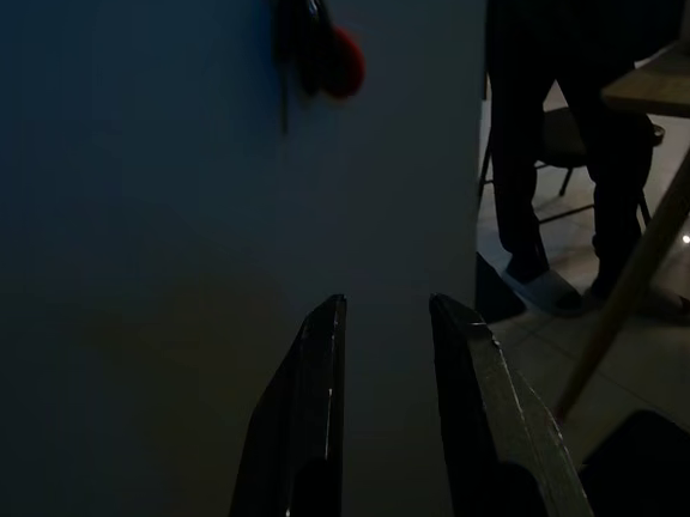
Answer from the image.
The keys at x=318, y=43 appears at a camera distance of 9.5 in.
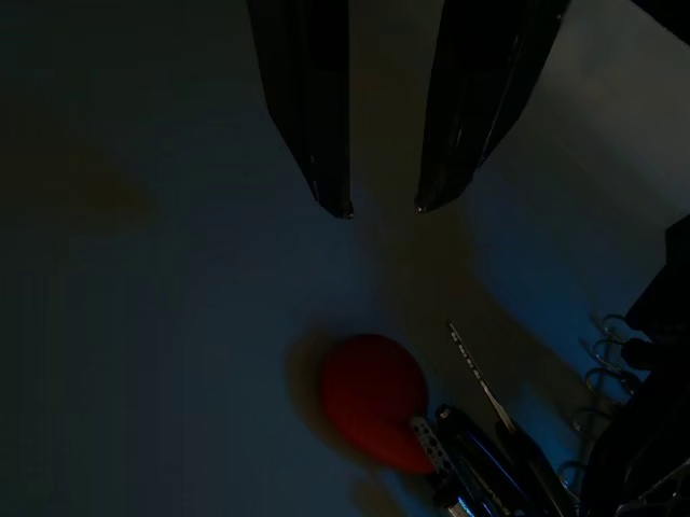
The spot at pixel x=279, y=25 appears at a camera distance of 2.5 in.
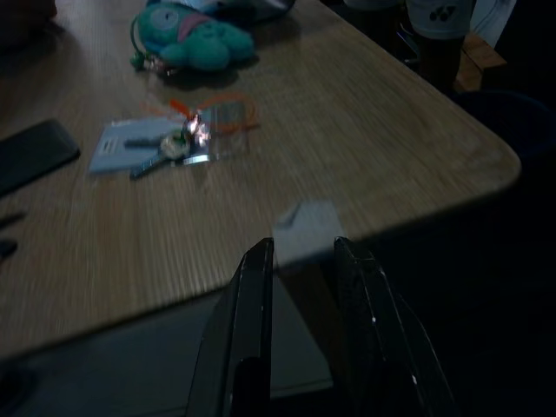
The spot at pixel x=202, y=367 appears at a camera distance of 2.6 in.
